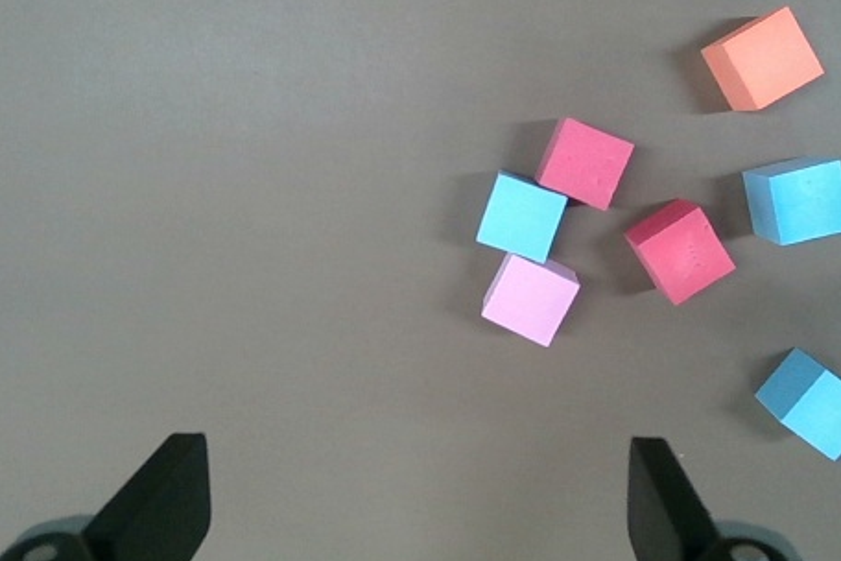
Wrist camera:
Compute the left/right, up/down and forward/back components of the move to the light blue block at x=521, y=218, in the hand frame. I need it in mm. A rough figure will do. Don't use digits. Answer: Fifty-seven millimetres to the right; fifteen millimetres up; four hundred thirty millimetres forward
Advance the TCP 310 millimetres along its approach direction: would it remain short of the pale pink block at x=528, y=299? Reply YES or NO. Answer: YES
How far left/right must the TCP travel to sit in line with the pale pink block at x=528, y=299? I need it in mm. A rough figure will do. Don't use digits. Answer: Sixty-four millimetres to the right
